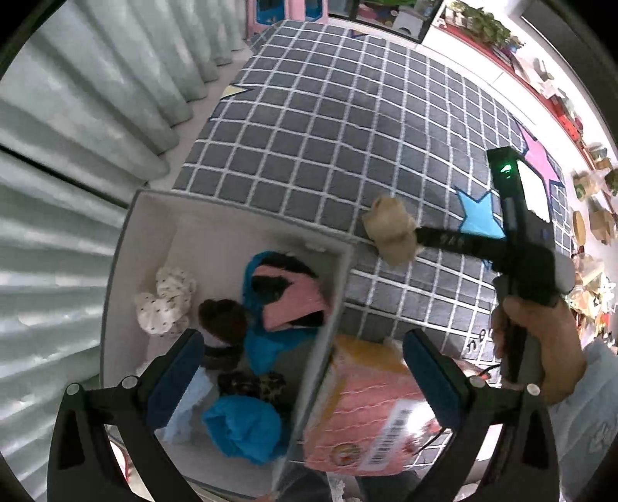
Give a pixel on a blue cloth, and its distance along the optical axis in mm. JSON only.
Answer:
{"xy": [241, 429], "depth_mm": 160}

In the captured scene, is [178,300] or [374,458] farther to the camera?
[178,300]

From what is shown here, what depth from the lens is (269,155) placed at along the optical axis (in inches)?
10.63

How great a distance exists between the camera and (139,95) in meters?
0.48

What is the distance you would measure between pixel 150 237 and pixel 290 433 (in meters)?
0.23

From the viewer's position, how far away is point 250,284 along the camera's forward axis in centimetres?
21.9

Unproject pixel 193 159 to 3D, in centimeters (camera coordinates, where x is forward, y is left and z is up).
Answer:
(26.5, 14.6, 13.6)

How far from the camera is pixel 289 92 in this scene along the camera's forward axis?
10.88 inches

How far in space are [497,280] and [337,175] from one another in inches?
8.34

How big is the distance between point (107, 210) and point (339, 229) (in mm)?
749

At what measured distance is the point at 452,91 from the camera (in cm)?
28.7

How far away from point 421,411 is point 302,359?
0.456 feet

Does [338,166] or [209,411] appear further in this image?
[338,166]

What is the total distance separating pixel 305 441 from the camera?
5.26 inches

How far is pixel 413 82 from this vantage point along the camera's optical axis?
0.939 ft

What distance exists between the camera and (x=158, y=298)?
0.19m

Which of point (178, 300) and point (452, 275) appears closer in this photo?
point (178, 300)

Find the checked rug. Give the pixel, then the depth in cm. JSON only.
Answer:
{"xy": [347, 128], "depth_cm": 27.6}

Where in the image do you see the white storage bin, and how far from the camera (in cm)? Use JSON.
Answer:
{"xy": [128, 247], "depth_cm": 17.3}

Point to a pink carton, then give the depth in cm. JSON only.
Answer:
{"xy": [363, 416], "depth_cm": 11.3}

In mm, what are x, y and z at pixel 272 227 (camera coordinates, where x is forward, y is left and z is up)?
(206, 28, 31)
